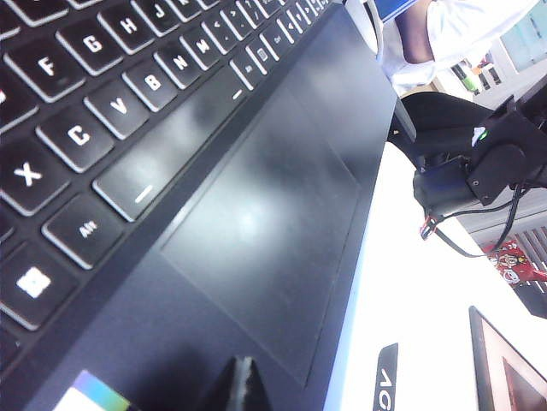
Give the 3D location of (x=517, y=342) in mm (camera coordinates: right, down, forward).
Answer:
(315, 182, 519)

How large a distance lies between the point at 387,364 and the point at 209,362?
235mm

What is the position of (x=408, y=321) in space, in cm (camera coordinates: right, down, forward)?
(11.2, 10.0, 34.0)

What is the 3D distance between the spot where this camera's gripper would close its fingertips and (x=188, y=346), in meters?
0.014

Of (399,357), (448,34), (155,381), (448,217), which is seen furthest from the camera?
(448,34)

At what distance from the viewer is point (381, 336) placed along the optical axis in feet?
1.002

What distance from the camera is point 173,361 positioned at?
0.093 meters

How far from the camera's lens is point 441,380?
0.343m

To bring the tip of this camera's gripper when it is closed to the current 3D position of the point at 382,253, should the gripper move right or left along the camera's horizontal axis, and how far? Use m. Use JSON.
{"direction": "right", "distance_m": 0.102}

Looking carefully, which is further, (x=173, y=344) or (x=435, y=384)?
(x=435, y=384)

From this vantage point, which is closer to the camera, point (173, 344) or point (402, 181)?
point (173, 344)

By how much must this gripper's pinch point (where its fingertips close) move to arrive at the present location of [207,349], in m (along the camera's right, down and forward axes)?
(-0.010, -0.001, 0.006)

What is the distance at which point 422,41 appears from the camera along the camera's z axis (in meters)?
1.006

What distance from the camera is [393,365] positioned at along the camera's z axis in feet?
0.993

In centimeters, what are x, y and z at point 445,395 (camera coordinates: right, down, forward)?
(14.4, 16.5, 34.1)

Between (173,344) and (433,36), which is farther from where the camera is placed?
(433,36)

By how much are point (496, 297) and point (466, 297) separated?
109mm

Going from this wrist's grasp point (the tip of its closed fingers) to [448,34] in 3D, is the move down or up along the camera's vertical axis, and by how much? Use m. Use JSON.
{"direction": "up", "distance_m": 0.470}

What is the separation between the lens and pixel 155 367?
89mm

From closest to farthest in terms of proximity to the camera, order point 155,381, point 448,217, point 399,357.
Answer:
point 155,381 < point 399,357 < point 448,217

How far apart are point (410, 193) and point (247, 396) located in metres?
0.400

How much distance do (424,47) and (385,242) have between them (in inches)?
32.92

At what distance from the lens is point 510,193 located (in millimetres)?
393

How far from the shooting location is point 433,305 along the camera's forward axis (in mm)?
385

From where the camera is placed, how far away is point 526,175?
14.76 inches

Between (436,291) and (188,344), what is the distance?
0.358m

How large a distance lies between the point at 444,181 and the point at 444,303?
131 millimetres
